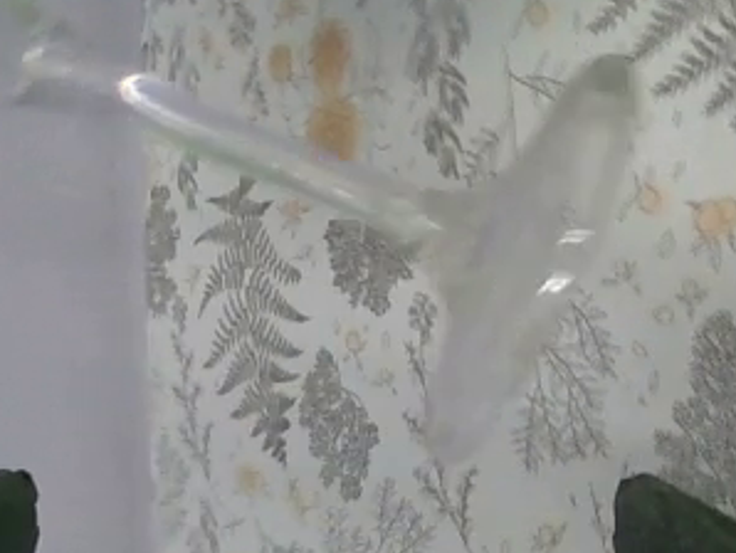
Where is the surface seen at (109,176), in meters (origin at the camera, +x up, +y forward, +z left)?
(0.063, 0.619, 0.165)

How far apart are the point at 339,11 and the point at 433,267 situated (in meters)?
0.14

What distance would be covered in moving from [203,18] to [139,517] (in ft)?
1.04

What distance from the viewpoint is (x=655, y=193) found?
13.60 inches

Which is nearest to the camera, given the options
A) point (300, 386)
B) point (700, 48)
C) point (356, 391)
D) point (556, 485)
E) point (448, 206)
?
point (700, 48)

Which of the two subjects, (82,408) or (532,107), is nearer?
(532,107)

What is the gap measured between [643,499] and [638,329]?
21.9 cm

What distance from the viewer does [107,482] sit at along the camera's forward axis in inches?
24.20

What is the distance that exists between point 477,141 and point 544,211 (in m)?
0.04

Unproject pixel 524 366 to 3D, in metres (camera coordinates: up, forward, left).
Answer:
(-0.037, 0.387, -0.063)

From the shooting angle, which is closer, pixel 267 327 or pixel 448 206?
pixel 448 206

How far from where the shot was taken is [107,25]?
0.62 metres

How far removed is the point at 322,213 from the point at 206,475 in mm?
185

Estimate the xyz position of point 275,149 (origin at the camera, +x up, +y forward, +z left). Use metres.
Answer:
(0.065, 0.507, 0.048)

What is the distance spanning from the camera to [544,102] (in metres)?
0.38

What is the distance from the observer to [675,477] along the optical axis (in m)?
0.34

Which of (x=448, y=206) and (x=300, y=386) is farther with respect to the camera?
(x=300, y=386)

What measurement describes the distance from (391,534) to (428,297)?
0.12m

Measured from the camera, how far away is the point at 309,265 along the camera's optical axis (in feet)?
1.60

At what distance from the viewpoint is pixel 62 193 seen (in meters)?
0.60

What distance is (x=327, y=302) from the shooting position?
478mm

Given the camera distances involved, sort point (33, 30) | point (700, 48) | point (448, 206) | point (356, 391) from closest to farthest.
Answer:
point (700, 48) < point (448, 206) < point (356, 391) < point (33, 30)

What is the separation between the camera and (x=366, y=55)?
1.490 feet
